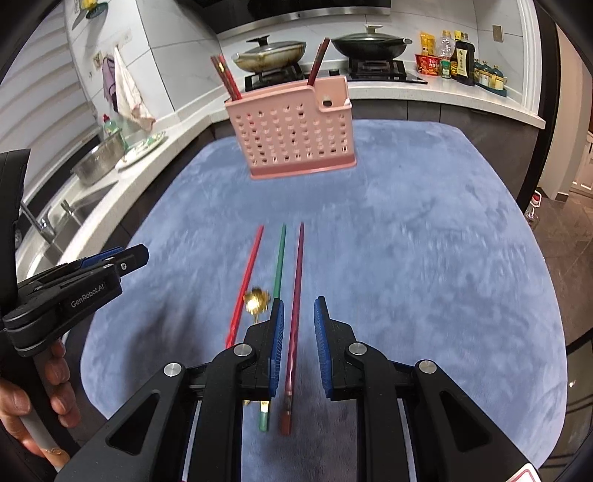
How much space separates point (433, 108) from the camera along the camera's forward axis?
547 mm

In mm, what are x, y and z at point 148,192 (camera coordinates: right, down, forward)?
(-376, -142, 476)

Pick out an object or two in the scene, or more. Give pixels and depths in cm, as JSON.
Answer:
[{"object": "green chopstick", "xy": [280, 260], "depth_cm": 26.6}, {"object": "red chopstick", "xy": [247, 281], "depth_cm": 25.4}, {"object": "pink basket", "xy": [296, 129], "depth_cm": 30.9}, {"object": "gold spoon bowl", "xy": [257, 299], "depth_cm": 22.5}, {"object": "blue mat", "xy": [426, 260], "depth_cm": 22.5}, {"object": "maroon chopstick", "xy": [296, 296], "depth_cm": 23.3}]

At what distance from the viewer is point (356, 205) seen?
0.974ft

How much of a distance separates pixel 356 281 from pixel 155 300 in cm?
26.0

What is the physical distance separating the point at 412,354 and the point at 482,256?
0.149 m

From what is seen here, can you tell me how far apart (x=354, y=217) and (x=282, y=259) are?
10.6 centimetres

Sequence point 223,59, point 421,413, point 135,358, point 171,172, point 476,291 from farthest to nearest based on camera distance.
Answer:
point 171,172 > point 223,59 > point 135,358 > point 476,291 > point 421,413

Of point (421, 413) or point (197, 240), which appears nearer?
point (421, 413)

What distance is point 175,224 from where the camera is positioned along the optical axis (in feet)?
1.187

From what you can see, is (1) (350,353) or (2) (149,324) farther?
(2) (149,324)

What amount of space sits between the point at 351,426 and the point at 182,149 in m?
0.728

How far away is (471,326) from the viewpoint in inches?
6.55

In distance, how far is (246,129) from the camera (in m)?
0.314

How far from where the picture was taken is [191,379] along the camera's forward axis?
0.204 ft

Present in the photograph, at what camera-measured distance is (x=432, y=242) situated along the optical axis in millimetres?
236

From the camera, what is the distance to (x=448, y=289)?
197 millimetres

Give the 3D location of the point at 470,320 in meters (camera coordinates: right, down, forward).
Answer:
(0.169, 0.070, 0.170)
